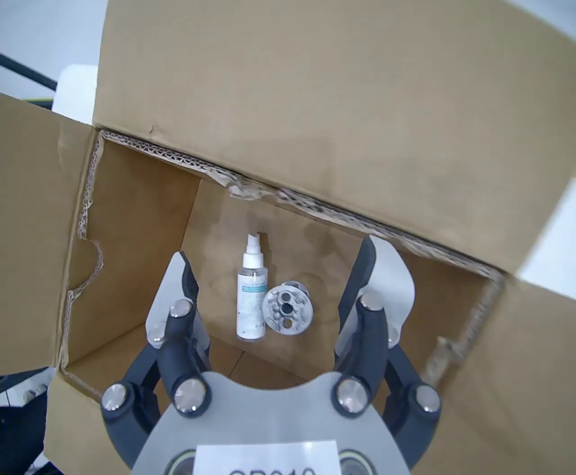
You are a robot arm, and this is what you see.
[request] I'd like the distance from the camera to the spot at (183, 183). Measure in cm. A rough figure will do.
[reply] Approx. 28 cm
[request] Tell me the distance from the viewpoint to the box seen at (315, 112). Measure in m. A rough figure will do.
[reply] Approx. 0.12 m
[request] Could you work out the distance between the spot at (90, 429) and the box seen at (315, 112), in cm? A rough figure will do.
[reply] Approx. 33 cm
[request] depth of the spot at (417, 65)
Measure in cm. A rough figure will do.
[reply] Approx. 10 cm
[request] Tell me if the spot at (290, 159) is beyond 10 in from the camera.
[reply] No
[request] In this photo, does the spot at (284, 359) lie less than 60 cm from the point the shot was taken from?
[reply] Yes
